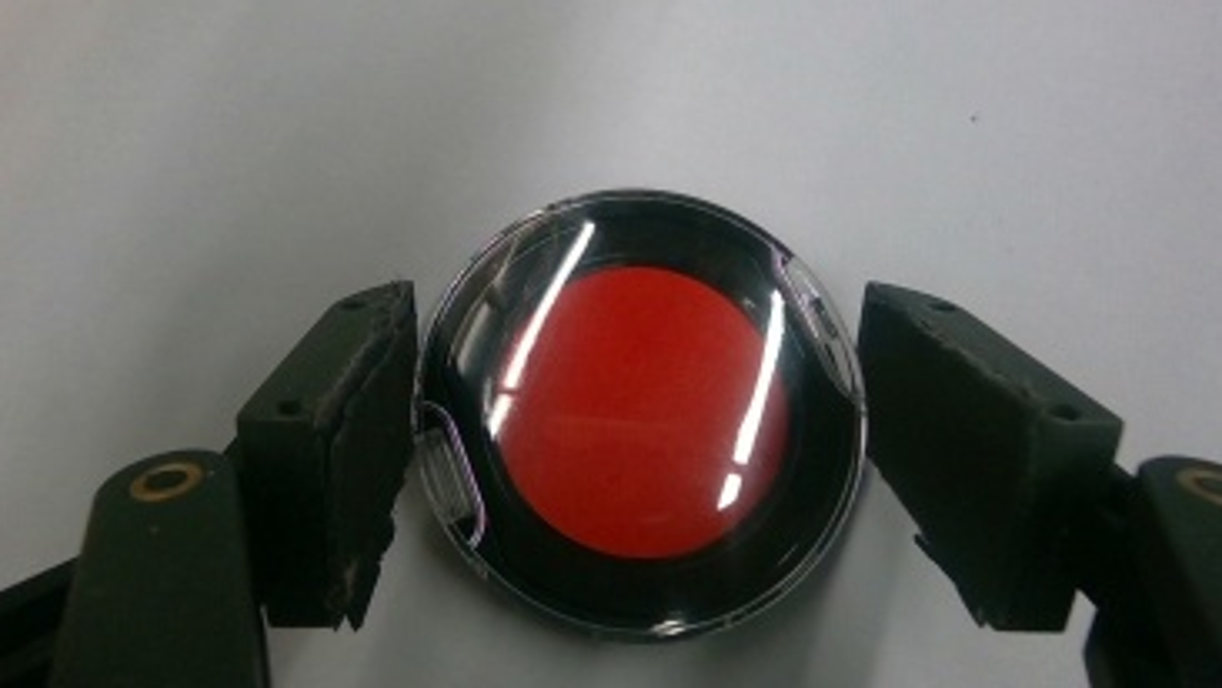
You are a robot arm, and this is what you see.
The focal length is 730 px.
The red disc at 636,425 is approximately 3.4 cm in width.
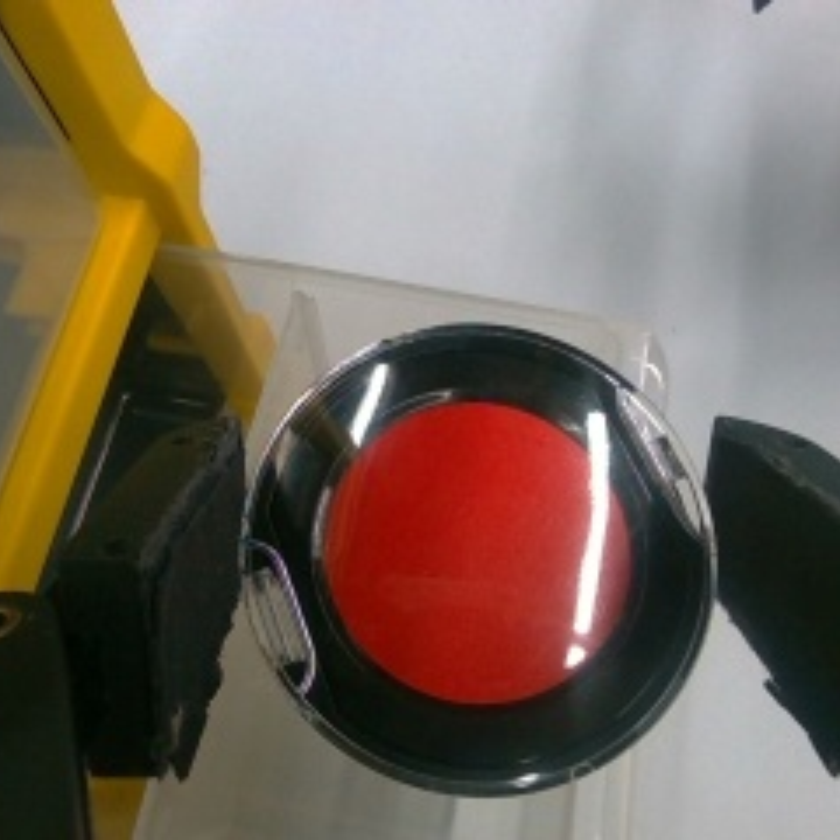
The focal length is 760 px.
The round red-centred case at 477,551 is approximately 5.5 cm in width.
